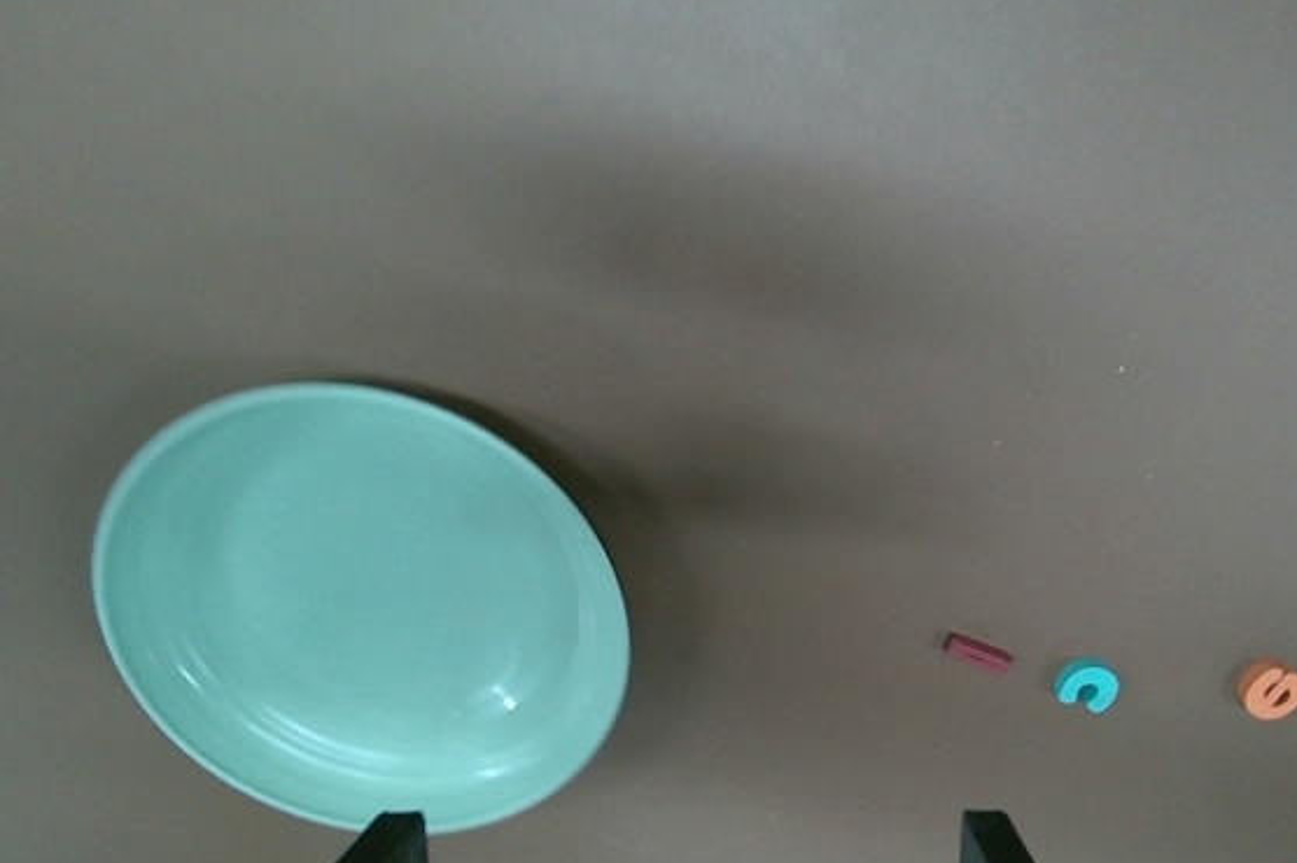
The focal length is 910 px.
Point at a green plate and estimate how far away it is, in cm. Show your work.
Pixel: (351, 595)
Edges: (113, 485), (607, 733)
Apparent span = sqrt((607 - 113)**2 + (733 - 485)**2) = 553 px
Physical span ~ 19.8 cm
Distance from the camera = focal length * physical span / apparent span = 910 * 19.8 / 553 = 32.6 cm
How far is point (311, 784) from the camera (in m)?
0.375
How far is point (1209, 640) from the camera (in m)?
0.379
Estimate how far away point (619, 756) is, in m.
0.398
